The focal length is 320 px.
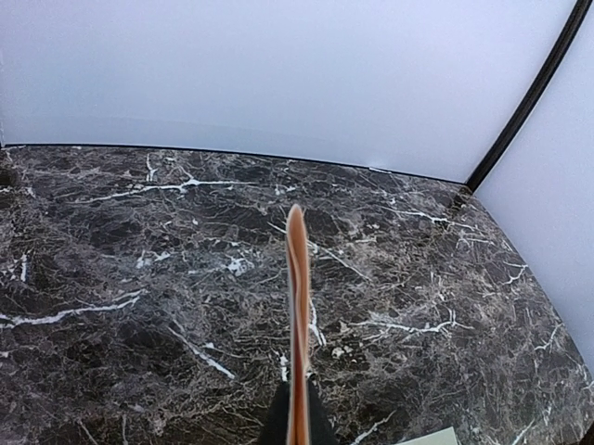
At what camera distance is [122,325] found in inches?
11.16

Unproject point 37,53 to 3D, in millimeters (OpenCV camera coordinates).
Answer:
(-388, -264, 334)

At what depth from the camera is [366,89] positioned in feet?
1.846

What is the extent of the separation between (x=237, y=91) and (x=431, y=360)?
509 mm

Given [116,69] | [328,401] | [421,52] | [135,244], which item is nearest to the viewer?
[328,401]

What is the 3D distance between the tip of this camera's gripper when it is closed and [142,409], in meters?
0.227

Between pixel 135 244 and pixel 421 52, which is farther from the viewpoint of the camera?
pixel 421 52

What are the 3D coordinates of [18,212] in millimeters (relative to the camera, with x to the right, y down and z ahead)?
(-362, -15, 319)

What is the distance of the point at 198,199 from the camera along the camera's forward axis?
0.447 m

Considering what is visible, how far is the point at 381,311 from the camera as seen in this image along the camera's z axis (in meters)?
0.407

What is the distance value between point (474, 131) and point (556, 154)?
0.791 ft

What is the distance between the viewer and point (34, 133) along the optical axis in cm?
42.3

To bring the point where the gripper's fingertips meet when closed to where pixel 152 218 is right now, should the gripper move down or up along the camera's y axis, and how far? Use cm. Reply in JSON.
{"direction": "up", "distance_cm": 6.1}

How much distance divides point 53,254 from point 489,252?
2.575 ft

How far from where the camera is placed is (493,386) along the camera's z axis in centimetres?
35.9

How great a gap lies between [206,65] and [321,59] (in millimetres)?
195

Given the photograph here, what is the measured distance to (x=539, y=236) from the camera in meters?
0.662

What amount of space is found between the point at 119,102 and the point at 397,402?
59.0 cm

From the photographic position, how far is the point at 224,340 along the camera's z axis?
1.026ft

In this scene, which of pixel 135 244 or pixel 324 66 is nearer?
pixel 135 244

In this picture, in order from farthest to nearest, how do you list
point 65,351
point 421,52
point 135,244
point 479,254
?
point 479,254 → point 421,52 → point 135,244 → point 65,351

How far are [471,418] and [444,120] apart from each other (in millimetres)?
626

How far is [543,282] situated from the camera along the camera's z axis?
641 millimetres

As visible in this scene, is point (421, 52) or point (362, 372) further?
point (421, 52)

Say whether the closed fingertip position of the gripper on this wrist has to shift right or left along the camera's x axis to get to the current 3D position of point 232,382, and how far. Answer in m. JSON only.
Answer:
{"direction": "left", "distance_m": 0.058}

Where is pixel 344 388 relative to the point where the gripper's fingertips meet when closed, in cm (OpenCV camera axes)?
(5.8, 12.5, 21.9)

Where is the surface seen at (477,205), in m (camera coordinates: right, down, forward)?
(0.507, -0.050, 0.755)
